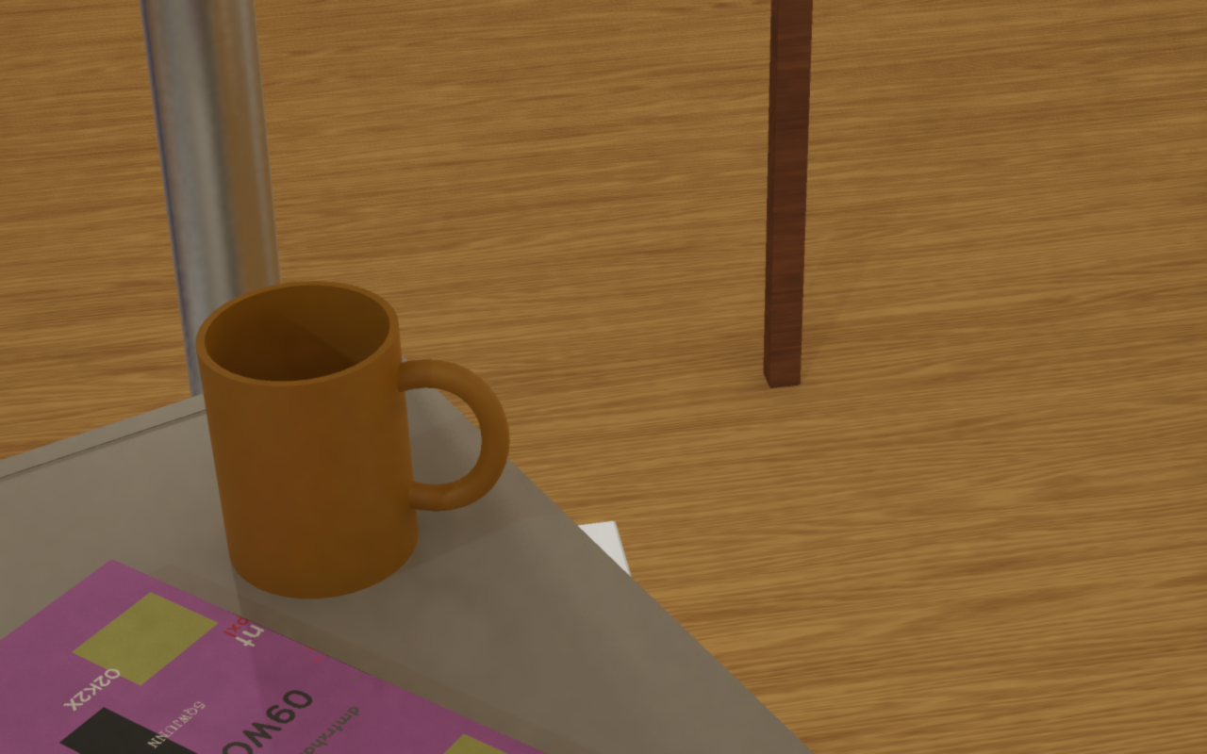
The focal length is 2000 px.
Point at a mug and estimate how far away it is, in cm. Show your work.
Location: (326, 436)
Endpoints: (335, 281), (383, 579)
Apparent size = √((383 − 335)² + (579 − 281)²) = 302 px
Physical size ≈ 10.7 cm
Distance = focal length × physical size ÷ apparent size = 2000 × 10.7 ÷ 302 = 70.9 cm
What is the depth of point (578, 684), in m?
0.662
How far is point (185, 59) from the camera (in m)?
0.900
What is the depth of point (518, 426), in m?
3.260
